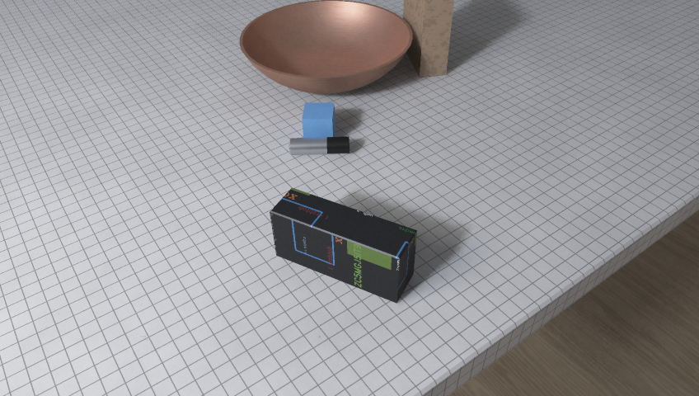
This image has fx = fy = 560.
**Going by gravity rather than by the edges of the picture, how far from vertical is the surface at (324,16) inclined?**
36 degrees

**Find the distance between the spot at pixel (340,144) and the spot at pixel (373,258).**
15.3 cm

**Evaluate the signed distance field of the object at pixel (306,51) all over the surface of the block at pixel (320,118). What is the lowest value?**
2.0 cm

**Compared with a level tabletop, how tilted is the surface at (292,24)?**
51 degrees

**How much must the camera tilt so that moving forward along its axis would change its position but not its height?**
42 degrees

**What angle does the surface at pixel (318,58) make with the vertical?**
90 degrees

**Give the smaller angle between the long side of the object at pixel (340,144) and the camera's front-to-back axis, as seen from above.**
90 degrees

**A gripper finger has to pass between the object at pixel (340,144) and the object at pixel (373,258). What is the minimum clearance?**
8.8 cm

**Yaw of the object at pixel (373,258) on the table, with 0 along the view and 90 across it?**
61 degrees

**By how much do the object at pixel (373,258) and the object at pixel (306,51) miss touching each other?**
14.8 cm

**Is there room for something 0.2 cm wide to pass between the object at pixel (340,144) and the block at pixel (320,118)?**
Yep

